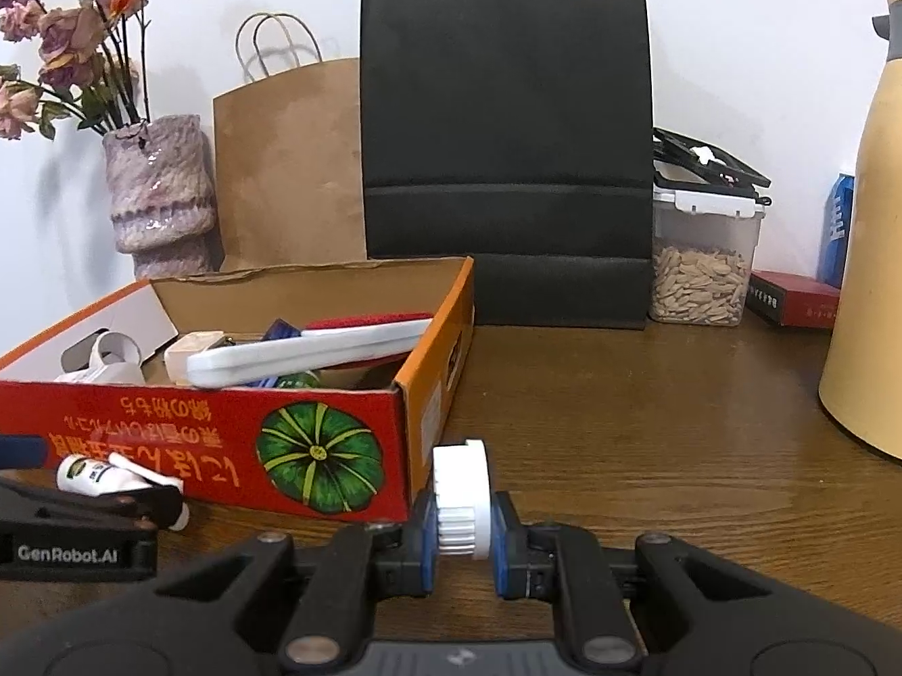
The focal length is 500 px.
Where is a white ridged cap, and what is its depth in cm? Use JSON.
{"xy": [460, 468], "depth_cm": 13.5}
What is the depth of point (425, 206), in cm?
41.6
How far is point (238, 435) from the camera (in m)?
0.204
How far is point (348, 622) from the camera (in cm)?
6.2
